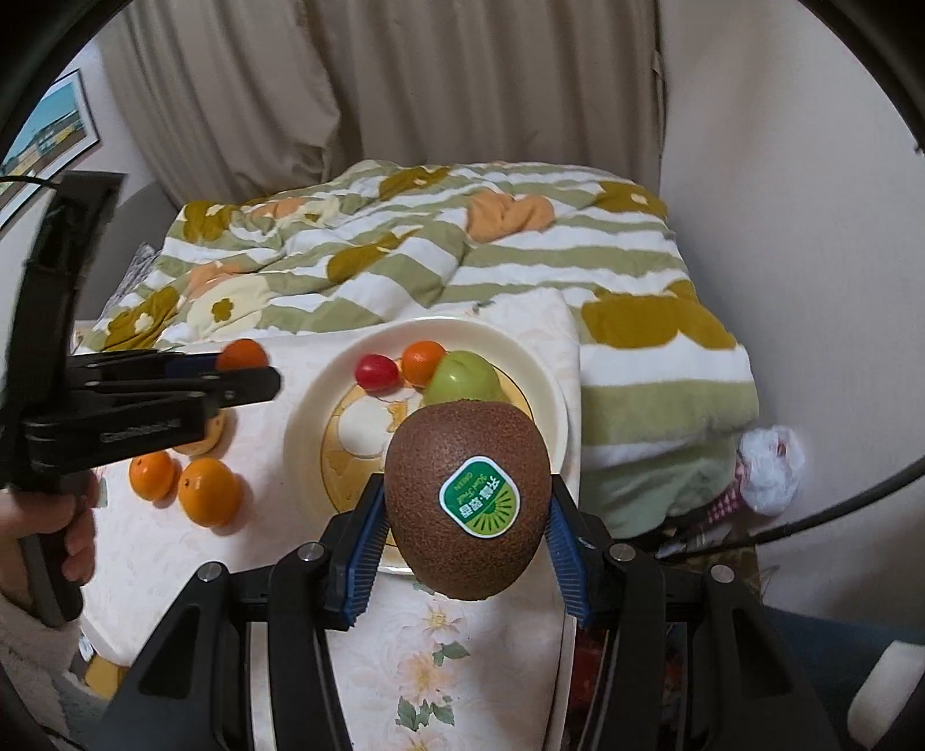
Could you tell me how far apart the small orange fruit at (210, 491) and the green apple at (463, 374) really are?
212 mm
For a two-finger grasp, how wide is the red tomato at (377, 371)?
36 mm
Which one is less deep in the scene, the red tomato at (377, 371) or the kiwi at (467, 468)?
The kiwi
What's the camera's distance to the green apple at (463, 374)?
226 mm
